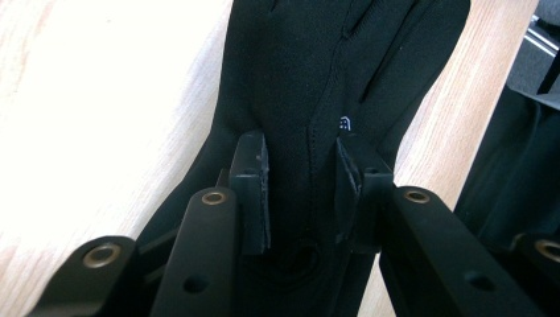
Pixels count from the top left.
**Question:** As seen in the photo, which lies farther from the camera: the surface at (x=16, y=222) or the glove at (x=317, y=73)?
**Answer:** surface at (x=16, y=222)

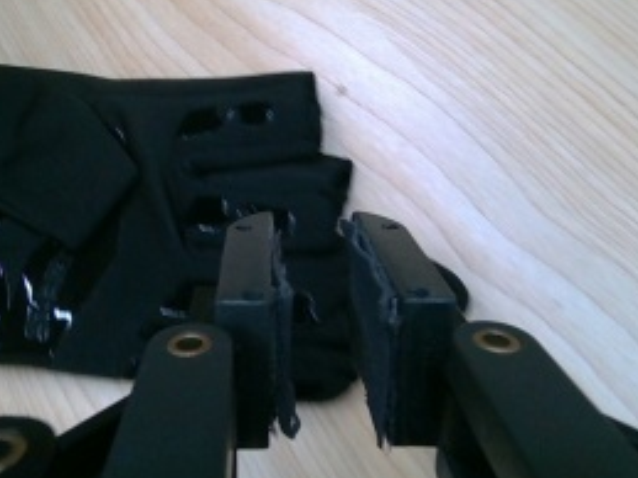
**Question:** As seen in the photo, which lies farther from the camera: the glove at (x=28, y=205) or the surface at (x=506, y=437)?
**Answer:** glove at (x=28, y=205)

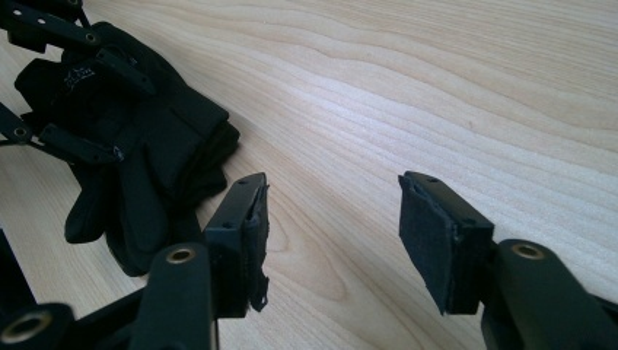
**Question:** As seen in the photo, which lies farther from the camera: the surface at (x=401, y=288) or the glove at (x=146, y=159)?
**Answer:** glove at (x=146, y=159)

